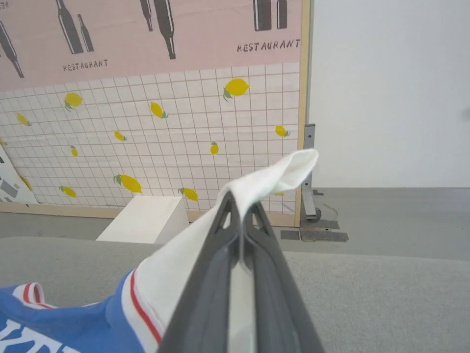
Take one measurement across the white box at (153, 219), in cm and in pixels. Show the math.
Physical size ≈ 27.6 cm
Opposite edges: (115, 218), (188, 220)
Size in the image = √((188 − 115)² + (220 − 218)²) = 73 px
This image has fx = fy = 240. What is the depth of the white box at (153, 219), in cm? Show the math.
Depth = focal length × physical size ÷ size in the image = 240 × 27.6 ÷ 73 = 90.7 cm
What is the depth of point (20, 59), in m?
0.794
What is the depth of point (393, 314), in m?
0.306
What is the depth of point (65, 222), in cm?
115.6
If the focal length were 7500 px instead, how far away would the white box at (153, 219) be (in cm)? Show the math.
Depth = focal length × physical size ÷ size in the image = 7500 × 27.6 ÷ 73 = 2835.6 cm
